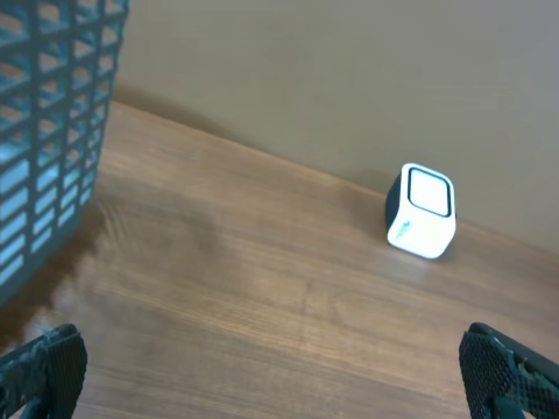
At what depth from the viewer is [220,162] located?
599 mm

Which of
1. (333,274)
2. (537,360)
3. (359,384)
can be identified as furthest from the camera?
(333,274)

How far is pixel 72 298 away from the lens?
33.7 cm

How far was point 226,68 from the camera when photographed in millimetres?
598

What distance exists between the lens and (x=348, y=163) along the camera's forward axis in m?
0.670

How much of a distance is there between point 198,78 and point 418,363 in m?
0.515

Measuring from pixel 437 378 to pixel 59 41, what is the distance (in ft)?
1.459

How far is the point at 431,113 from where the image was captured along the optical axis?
60.4 cm

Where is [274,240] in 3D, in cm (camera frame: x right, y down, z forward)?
(-0.7, 4.0, 49.1)

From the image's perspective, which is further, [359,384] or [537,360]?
[359,384]

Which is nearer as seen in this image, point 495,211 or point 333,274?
point 333,274

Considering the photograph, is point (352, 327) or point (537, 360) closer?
point (537, 360)

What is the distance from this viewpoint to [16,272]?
29.7cm

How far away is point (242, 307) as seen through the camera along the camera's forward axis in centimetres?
39.0

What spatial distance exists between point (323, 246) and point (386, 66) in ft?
0.950

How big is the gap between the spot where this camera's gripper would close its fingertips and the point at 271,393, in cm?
26.5

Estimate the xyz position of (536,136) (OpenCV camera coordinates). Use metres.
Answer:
(0.412, -0.117, 0.607)

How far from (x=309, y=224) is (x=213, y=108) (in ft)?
0.863

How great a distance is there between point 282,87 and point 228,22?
4.90 inches

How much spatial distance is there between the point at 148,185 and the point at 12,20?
330mm

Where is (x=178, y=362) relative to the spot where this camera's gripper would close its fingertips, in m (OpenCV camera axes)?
(-0.085, 0.098, 0.227)

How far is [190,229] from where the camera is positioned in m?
0.456

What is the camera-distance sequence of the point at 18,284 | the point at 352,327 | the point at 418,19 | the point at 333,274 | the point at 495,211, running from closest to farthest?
1. the point at 18,284
2. the point at 352,327
3. the point at 333,274
4. the point at 418,19
5. the point at 495,211

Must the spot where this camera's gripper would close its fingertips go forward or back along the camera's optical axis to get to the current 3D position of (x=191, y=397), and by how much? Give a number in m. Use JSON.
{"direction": "forward", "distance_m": 0.208}

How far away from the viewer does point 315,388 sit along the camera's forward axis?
345mm

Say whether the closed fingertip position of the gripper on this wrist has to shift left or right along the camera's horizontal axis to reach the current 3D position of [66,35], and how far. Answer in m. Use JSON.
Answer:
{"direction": "left", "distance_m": 0.126}

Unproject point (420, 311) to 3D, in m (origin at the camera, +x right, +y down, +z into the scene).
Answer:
(0.177, 0.127, 0.473)
